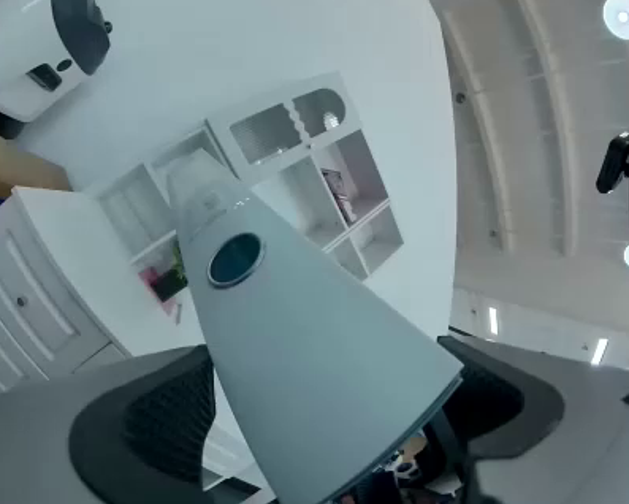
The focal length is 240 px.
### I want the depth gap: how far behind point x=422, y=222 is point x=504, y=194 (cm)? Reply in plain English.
Along the optical axis, point x=504, y=194 lies beyond point x=422, y=222 by 262 cm.

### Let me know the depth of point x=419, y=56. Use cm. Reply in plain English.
Measured from the camera, point x=419, y=56 is 155 cm away.

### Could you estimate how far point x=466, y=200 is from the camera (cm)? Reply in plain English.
Along the camera's viewing axis, point x=466, y=200 is 514 cm out.

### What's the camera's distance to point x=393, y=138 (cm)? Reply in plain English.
The estimated depth of point x=393, y=138 from the camera is 151 cm.

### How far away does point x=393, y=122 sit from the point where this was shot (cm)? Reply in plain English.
The picture puts point x=393, y=122 at a depth of 149 cm.

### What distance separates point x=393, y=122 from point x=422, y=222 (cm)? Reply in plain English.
The vector from point x=393, y=122 to point x=422, y=222 has a length of 79 cm.

